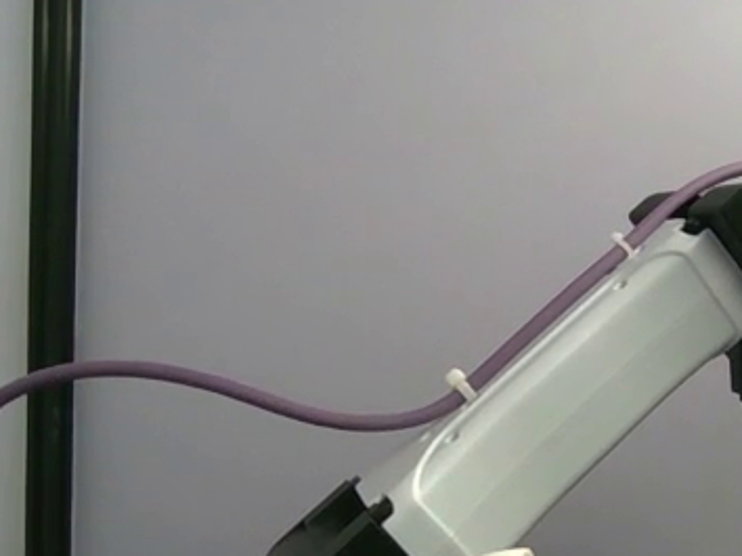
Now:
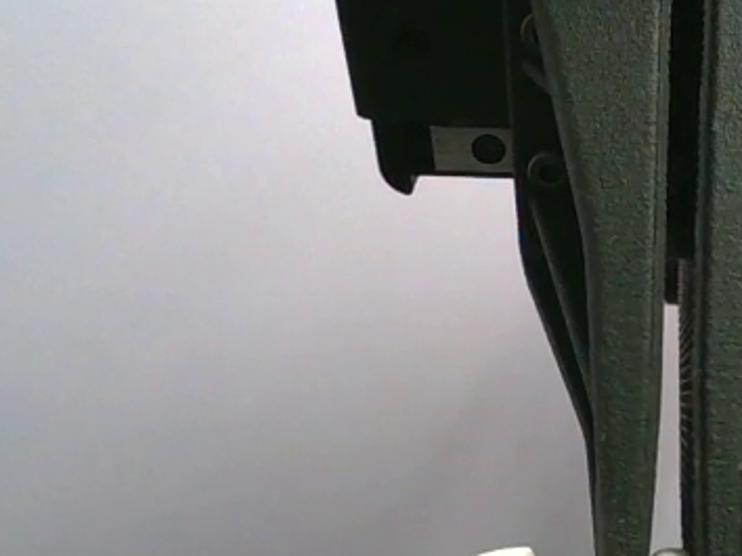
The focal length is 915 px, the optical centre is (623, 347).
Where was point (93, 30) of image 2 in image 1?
[331, 119]
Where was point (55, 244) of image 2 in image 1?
[282, 302]
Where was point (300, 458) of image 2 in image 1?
hidden
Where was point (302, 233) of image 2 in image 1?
[492, 303]
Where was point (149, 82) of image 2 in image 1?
[373, 165]
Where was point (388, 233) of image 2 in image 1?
hidden
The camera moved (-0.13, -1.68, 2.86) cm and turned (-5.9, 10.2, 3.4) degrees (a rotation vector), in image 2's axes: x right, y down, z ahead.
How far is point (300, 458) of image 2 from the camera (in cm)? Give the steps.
Same point in image 1: hidden, so can't triangulate
Estimated depth ~ 78.0 cm
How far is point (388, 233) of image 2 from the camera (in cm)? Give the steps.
Same point in image 1: hidden, so can't triangulate
Estimated depth ~ 75.0 cm
